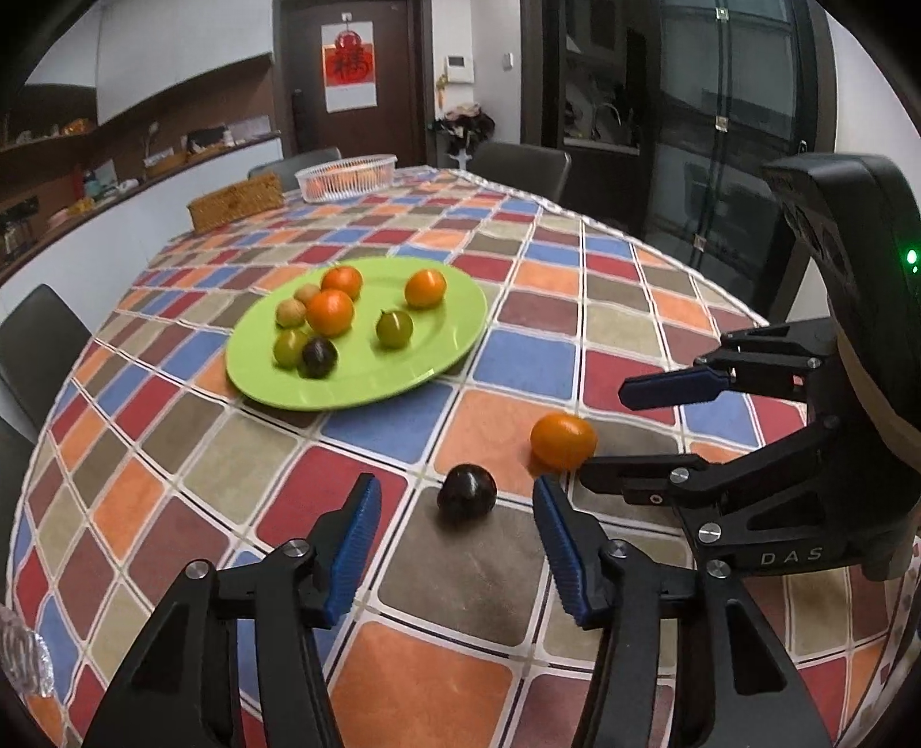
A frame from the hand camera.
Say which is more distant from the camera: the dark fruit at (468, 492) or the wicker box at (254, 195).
Looks like the wicker box.
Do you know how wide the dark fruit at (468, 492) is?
Somewhere near 2.7 centimeters.
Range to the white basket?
70.8 centimeters, roughly.
